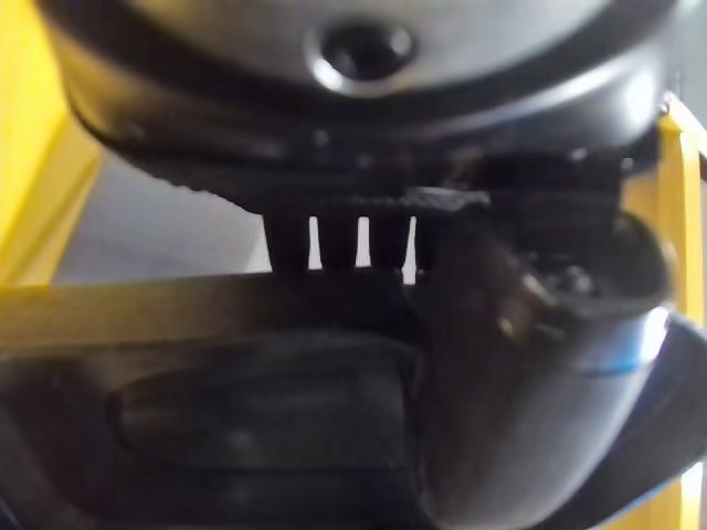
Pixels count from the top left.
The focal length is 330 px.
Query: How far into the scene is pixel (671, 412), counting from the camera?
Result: 69 millimetres
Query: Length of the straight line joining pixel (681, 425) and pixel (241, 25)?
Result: 108 millimetres
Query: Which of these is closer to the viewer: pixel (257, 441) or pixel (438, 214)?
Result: pixel (438, 214)
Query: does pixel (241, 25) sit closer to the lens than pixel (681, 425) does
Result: yes
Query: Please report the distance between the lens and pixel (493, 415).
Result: 54 millimetres
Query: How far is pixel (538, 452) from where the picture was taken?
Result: 55 millimetres
